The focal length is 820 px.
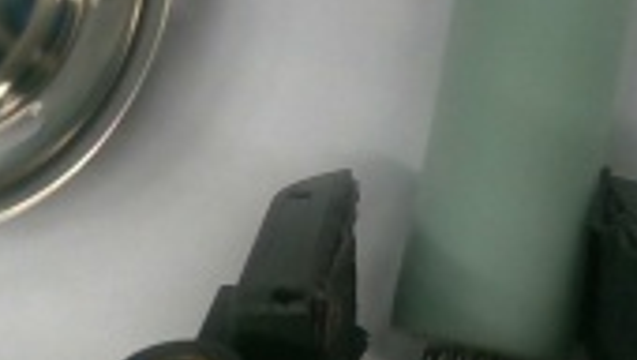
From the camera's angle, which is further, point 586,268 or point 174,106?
point 174,106

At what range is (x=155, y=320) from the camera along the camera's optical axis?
12.1 cm

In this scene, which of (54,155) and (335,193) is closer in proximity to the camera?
(335,193)

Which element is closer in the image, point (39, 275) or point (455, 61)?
point (455, 61)

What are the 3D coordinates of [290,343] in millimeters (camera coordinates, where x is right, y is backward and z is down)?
(-2, -72, 14)

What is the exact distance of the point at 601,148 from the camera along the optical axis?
93 mm

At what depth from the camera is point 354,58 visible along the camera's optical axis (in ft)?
0.399

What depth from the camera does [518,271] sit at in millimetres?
88

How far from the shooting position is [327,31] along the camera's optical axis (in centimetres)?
12.3

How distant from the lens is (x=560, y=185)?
89 mm

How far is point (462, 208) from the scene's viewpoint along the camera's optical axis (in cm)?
9.0

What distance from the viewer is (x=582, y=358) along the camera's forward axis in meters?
0.091

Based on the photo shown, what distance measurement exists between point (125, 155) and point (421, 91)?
4.5cm

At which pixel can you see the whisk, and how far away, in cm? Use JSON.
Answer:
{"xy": [533, 39], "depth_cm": 8.9}

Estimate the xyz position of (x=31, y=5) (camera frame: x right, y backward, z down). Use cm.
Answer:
(-4.0, -12.0, -2.5)

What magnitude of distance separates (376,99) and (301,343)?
0.183ft

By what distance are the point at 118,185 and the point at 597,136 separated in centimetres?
7.1
